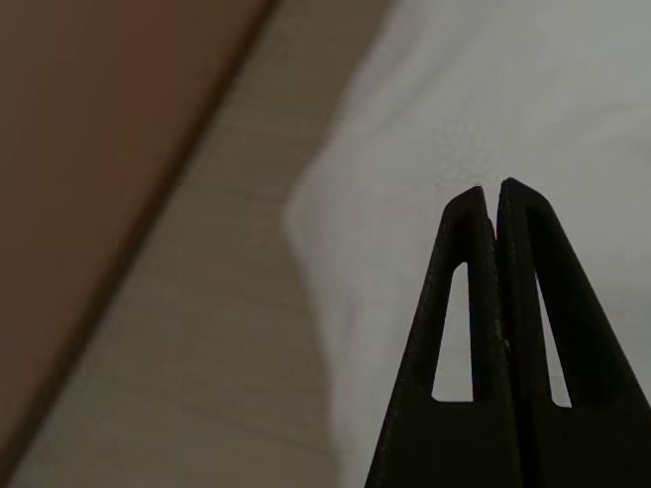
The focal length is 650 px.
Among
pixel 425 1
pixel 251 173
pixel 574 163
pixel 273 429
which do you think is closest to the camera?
pixel 574 163

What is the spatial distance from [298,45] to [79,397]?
792 millimetres

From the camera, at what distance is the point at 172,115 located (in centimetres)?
127.5

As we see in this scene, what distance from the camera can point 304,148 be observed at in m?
1.249

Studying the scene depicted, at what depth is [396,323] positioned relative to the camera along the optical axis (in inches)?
17.41

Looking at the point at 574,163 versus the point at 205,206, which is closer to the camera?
the point at 574,163

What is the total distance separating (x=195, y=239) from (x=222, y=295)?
14.1cm

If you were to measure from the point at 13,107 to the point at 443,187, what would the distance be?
811mm

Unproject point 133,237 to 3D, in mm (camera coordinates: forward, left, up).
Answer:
(1244, 338, 14)

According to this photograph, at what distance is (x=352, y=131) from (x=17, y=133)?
2.310 feet

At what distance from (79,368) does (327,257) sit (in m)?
0.835

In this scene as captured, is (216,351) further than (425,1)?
Yes

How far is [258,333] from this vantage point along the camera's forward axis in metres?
1.101

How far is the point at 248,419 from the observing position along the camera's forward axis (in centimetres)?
103.8

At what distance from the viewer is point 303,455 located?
38.44 inches

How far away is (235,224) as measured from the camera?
122.4cm

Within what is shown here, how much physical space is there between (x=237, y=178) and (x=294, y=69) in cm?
27.0

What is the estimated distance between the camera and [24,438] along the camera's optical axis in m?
1.140

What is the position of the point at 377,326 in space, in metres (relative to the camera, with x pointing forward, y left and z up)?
(0.456, -0.037, -0.057)

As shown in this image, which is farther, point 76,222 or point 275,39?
point 275,39

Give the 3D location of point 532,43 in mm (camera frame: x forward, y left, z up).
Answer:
(415, -137, 134)

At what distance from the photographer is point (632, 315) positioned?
324 millimetres

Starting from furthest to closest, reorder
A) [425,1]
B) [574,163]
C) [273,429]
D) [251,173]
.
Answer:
[251,173]
[273,429]
[425,1]
[574,163]
